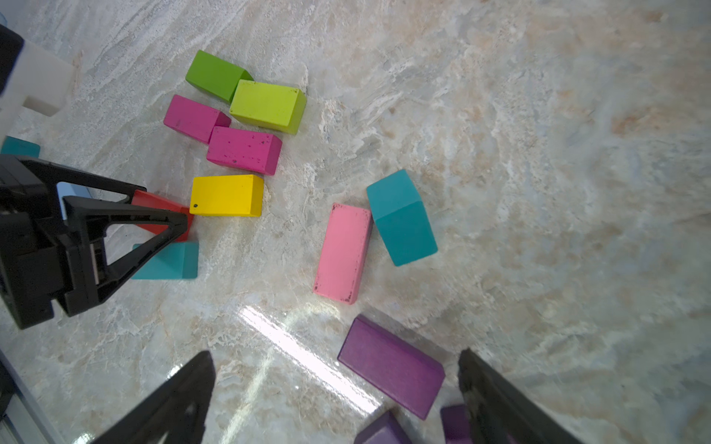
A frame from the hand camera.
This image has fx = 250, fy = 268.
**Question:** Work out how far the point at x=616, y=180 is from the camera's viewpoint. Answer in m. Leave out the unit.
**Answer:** 0.144

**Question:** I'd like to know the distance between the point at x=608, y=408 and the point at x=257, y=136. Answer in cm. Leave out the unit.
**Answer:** 27.1

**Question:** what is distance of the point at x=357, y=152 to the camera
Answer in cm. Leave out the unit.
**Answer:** 19.1

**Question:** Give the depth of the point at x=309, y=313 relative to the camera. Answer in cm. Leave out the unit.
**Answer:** 18.5

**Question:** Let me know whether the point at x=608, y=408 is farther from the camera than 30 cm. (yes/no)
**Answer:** no

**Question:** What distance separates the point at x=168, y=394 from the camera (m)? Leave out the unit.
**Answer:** 0.072

